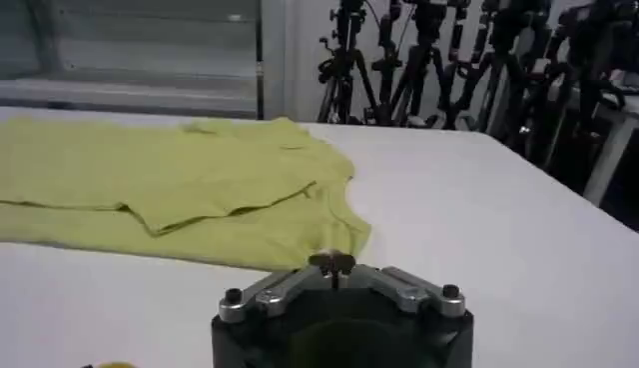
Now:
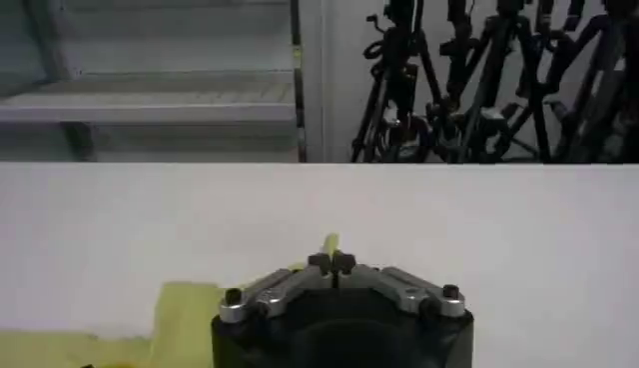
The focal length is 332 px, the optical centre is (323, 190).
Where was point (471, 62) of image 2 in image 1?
[397, 78]
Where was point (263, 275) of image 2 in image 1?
[217, 155]
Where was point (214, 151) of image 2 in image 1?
hidden
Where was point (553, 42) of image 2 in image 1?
[463, 70]
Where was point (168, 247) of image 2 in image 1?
[163, 145]
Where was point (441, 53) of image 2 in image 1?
[373, 68]
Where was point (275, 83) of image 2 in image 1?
[240, 86]
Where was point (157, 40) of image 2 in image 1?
[145, 44]
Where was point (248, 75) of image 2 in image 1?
[222, 78]
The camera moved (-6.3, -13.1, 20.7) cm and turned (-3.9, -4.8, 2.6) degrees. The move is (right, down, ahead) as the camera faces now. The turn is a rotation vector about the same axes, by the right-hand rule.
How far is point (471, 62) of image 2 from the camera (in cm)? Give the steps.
In image 1: (397, 78)
Lens distortion: small
Without the rotation = (397, 78) rotated by (3.9, 4.8, -2.6) degrees = (423, 45)
Parallax in x = 423 − 471 = -48 px
Pixels from centre = 423 − 323 = 100 px
Depth = (focal length × move right − pixels from centre × move ahead) / parallax = (332 × (-6.3) − 100 × 20.7) / (-48) = (-2091.6 − 2070) / (-48) = -4161.6 / (-48) = 86.7 cm
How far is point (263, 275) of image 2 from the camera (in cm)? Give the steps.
In image 1: (217, 155)
Lens distortion: small
Without the rotation = (217, 155) rotated by (3.9, 4.8, -2.6) degrees = (244, 137)
Parallax in y = 137 − 275 = -138 px
Pixels from centre = 137 − 190 = -53 px
Depth = (focal length × move down − pixels from centre × move ahead) / parallax = (332 × (-13.1) − (-53) × 20.7) / (-138) = (-4349.2 − (-1097.1)) / (-138) = -3252.1 / (-138) = 23.6 cm
